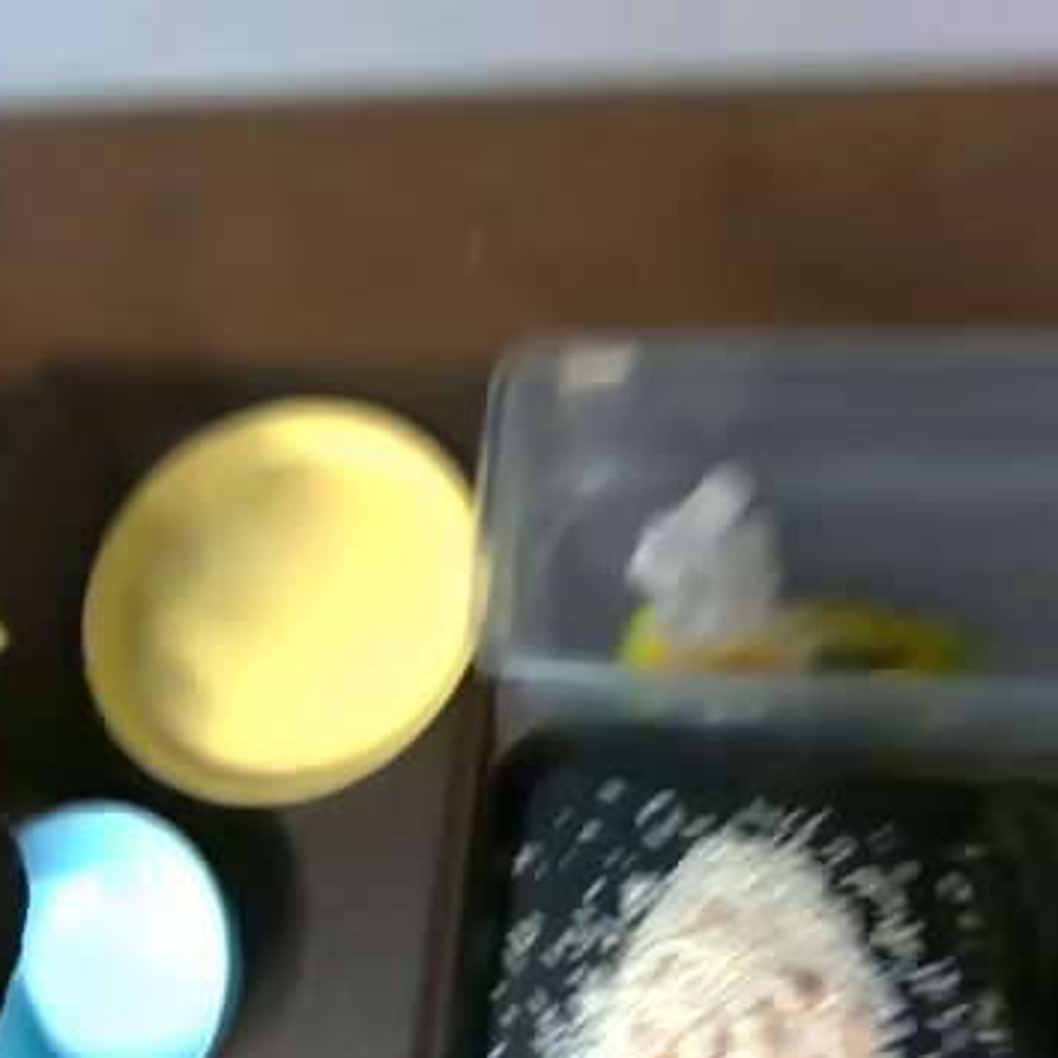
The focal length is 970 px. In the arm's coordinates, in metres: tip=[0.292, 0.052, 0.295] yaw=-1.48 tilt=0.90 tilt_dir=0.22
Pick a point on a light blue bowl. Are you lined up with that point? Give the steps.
Light blue bowl: pixel (118, 1002)
Going straight down, the gripper lands at: (603, 980)
Offset right in the image ≈ -0.194 m
Offset up in the image ≈ -0.009 m
Image right, in the arm's axes = (cos(yaw), sin(yaw)) = (cos(-1.48), sin(-1.48)) = (0.091, -0.996)
Image up, in the arm's axes = (-sin(yaw), cos(yaw)) = (0.996, 0.091)
Move = offset right × image right + offset up × image up = -0.194 × (0.091, -0.996) + (-0.009) × (0.996, 0.091) = (-0.027, 0.192) m
Target = tip + move = (0.292, 0.052) + (-0.027, 0.192) = (0.265, 0.244) m
Distance to move = √((-0.027)² + 0.192²) = 0.194 m
Lined up (within 0.02 m)? 0.194 ≥ 0.02, so no
